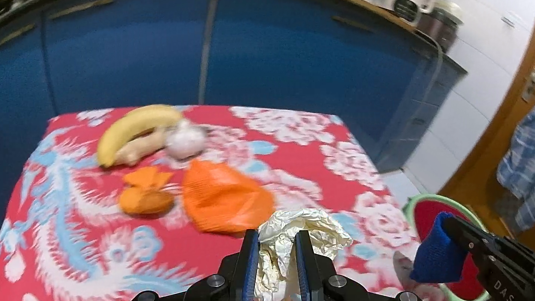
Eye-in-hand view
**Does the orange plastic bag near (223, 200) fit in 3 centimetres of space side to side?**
Nope

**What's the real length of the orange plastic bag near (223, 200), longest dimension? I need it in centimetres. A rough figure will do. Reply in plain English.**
Roughly 10 centimetres at its longest.

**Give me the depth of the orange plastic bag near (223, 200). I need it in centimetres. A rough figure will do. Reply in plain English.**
About 22 centimetres from the camera.

